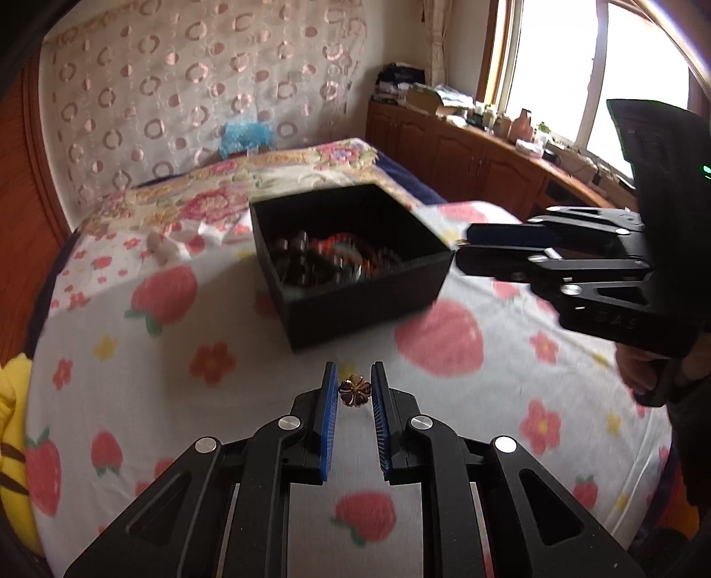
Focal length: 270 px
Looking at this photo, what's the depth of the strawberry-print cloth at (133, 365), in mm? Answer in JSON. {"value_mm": 159}
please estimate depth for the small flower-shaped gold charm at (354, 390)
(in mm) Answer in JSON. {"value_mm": 121}
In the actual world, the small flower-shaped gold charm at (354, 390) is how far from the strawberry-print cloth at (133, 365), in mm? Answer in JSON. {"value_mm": 179}
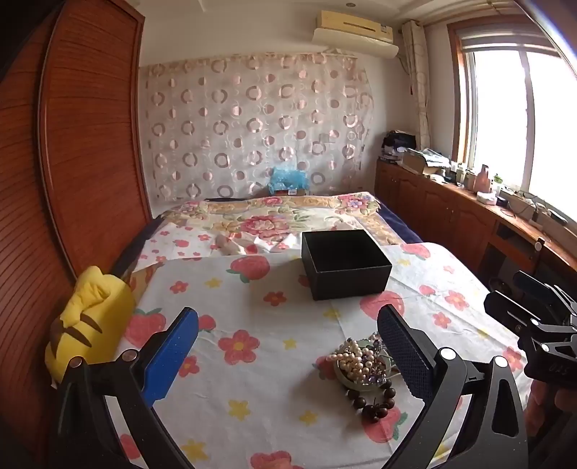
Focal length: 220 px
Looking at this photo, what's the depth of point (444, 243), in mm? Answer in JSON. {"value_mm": 1357}
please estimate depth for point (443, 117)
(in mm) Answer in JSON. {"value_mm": 1455}
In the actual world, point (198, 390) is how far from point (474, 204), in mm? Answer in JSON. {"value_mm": 1596}
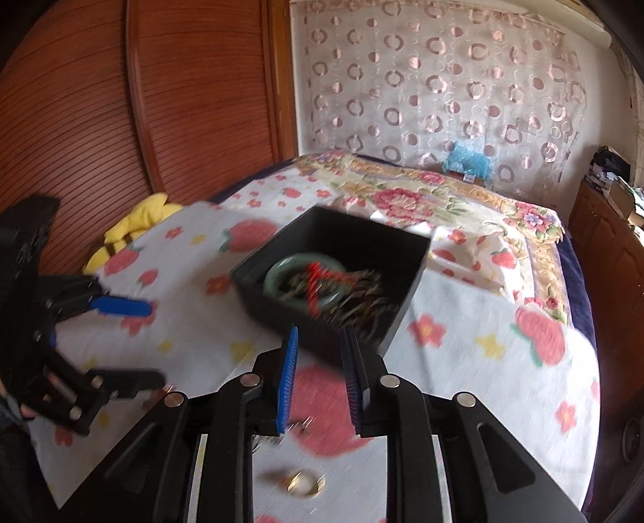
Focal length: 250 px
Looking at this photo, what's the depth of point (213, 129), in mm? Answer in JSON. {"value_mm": 880}
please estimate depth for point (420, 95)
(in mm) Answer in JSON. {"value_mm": 1446}
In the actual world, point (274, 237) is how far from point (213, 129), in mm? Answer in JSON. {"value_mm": 945}
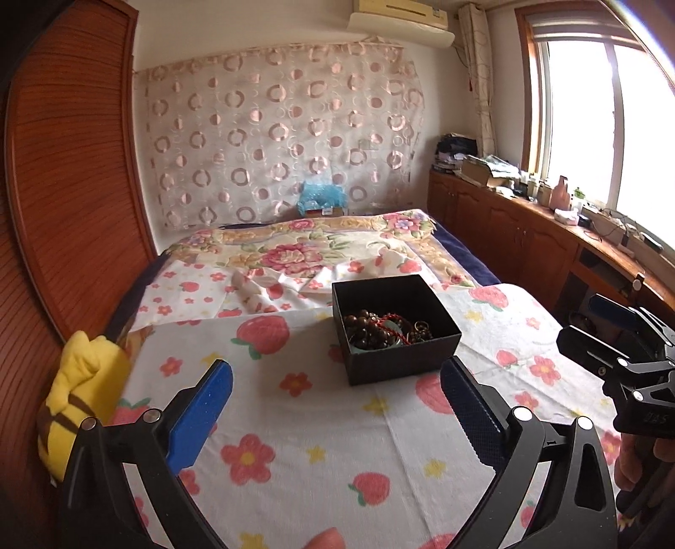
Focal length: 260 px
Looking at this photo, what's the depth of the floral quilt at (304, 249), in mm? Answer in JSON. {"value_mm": 1182}
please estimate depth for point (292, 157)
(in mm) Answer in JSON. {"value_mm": 1821}
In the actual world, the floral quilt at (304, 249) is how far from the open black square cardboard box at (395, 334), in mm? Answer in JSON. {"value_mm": 946}
